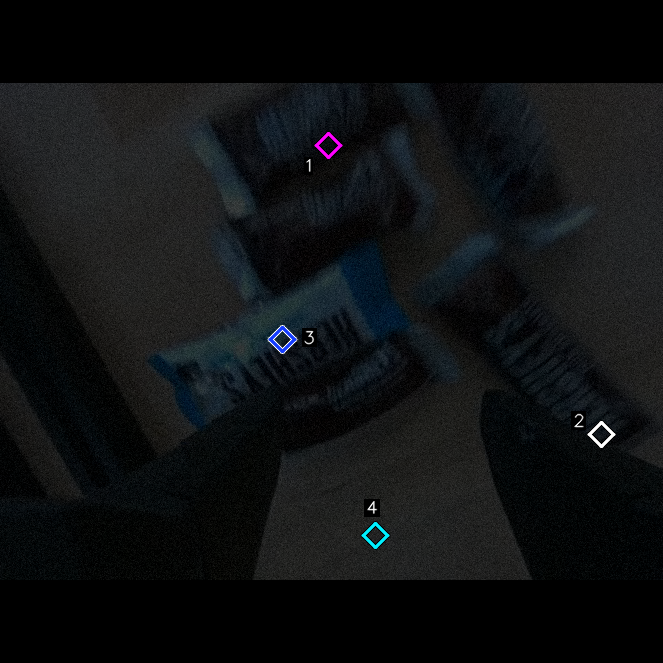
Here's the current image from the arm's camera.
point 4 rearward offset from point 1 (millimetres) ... 25
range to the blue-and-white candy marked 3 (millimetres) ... 152
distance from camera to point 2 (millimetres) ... 139
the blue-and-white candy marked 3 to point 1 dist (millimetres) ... 65
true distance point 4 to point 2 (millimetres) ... 89
